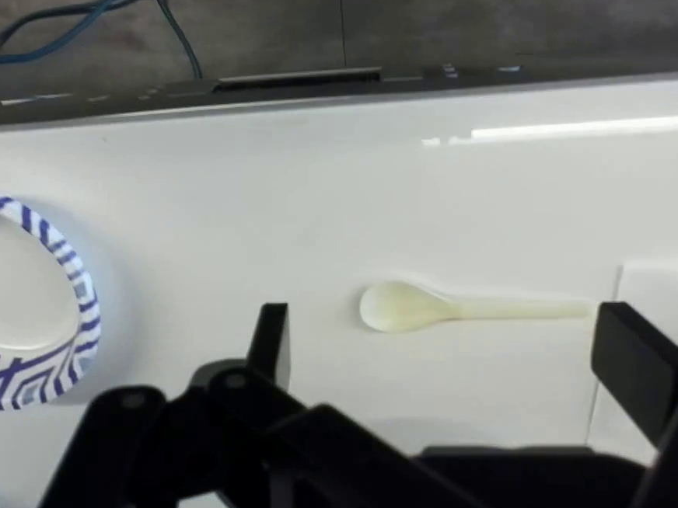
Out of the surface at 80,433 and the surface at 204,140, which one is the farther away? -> Probably the surface at 204,140.
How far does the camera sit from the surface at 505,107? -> Maybe 32.0cm.
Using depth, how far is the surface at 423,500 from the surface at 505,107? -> My estimate is 28.3cm.
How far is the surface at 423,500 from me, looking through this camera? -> About 7.5cm from the camera.
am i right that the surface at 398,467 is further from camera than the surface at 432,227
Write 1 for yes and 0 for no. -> 0
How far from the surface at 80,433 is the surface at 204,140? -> roughly 25.9cm
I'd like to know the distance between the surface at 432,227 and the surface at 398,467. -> roughly 27.3cm
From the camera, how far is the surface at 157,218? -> The depth is 35.5cm.
